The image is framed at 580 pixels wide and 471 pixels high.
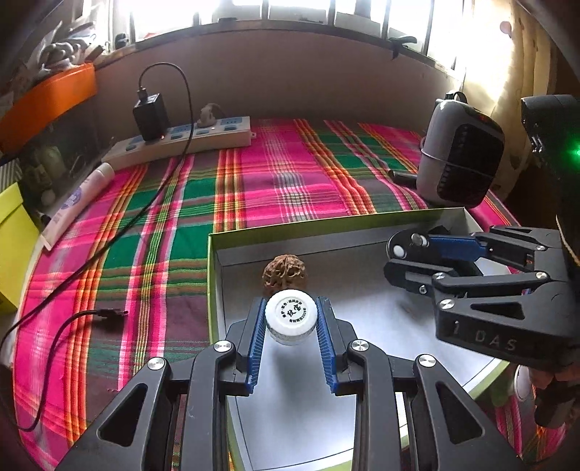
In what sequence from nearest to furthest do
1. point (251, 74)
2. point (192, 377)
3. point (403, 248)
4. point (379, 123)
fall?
point (192, 377), point (403, 248), point (251, 74), point (379, 123)

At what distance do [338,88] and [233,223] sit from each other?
0.409 metres

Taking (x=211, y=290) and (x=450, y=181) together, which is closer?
(x=211, y=290)

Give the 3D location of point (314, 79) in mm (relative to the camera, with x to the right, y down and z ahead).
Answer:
(51, -348, 369)

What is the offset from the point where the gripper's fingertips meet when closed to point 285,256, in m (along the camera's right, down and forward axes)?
(-0.003, -0.029, 0.005)

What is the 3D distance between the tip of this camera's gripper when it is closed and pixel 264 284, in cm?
1.9

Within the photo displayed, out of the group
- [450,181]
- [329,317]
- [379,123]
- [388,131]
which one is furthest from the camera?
[379,123]

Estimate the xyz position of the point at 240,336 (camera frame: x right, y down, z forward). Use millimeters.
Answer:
(-21, 37, 87)

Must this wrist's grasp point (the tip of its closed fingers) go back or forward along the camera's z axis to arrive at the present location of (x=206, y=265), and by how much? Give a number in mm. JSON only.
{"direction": "forward", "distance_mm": 30}

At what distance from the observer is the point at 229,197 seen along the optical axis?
0.215m

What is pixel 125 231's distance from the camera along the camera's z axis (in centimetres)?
17.9

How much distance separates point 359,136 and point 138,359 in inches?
16.98

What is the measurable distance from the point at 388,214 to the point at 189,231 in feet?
0.544

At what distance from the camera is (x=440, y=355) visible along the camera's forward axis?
12.0 cm

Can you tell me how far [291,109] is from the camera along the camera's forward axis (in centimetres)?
41.0

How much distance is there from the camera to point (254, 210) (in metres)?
0.203

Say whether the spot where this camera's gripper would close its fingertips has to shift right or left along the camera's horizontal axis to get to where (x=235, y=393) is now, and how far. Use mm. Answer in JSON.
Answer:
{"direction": "left", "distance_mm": 19}

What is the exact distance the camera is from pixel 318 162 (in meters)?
0.272

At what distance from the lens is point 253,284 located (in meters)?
0.152

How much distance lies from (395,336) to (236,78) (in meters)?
0.478

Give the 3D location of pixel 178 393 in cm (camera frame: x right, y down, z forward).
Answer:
(-4.2, 5.5, 6.3)

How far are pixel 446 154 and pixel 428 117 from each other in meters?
0.446

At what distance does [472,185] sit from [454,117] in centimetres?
9.0

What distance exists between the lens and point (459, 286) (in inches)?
3.34

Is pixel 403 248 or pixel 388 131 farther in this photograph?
pixel 388 131

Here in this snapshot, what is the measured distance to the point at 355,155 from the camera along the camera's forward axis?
0.297 metres

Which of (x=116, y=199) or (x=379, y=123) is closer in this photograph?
(x=116, y=199)
